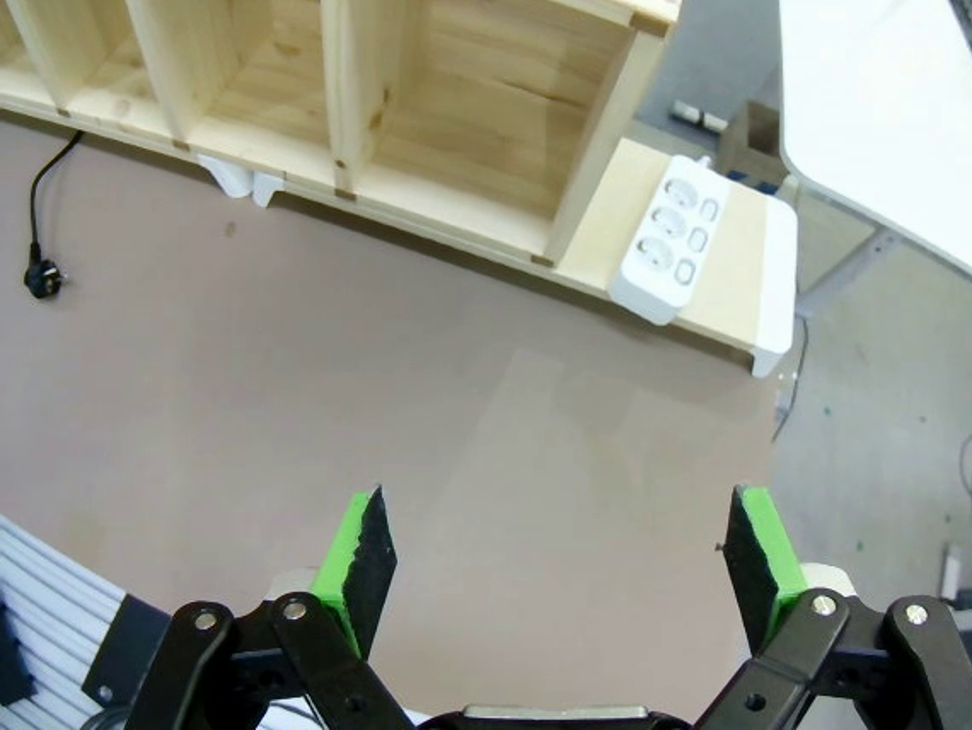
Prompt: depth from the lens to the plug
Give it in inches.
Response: 18.3 inches

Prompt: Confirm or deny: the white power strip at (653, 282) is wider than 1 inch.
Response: yep

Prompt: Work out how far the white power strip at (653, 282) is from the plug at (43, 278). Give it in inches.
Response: 23.5 inches

